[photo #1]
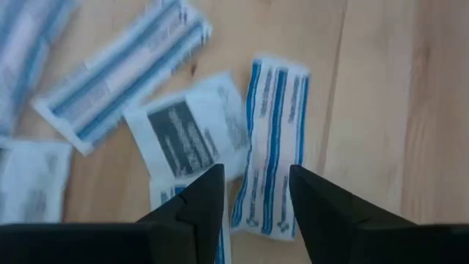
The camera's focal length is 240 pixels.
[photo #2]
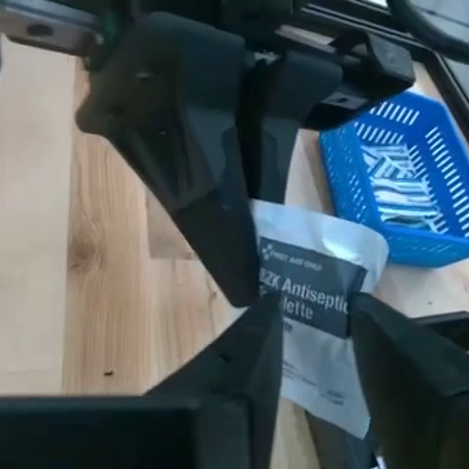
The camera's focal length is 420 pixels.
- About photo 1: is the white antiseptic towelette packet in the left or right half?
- Left
